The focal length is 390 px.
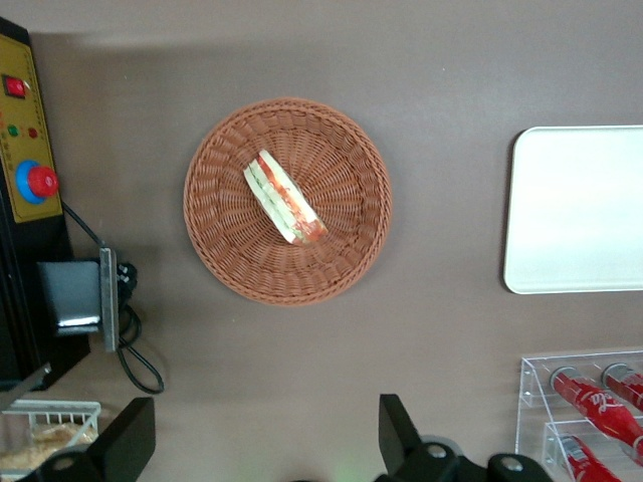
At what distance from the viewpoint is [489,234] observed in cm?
62.3

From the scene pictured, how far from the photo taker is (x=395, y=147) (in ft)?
1.941

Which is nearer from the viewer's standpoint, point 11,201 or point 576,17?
point 11,201

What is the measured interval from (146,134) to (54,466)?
0.566m

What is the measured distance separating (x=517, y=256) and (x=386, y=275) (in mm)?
216

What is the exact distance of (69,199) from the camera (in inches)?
23.26

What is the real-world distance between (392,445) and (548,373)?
26.75 inches

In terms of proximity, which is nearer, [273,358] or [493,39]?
[493,39]

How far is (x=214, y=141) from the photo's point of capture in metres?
0.527

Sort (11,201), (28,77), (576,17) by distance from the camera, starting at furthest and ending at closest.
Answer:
1. (576,17)
2. (28,77)
3. (11,201)

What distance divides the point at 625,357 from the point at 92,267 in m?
0.878

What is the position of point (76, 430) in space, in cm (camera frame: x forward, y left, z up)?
(63.9, 40.8, -30.4)

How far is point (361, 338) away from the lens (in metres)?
0.653

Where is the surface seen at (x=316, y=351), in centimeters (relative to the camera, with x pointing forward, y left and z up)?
(65.6, 1.2, -17.8)

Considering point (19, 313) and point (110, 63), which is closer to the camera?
point (19, 313)

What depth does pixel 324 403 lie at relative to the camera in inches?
26.59

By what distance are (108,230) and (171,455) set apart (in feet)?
1.345

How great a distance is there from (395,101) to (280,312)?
0.374m

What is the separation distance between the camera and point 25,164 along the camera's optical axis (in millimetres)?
506

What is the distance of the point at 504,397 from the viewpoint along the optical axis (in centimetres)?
68.4

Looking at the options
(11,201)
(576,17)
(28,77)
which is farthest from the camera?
(576,17)

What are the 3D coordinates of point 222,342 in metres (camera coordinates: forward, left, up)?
(0.647, 0.169, -0.161)

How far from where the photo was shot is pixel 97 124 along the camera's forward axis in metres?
0.571
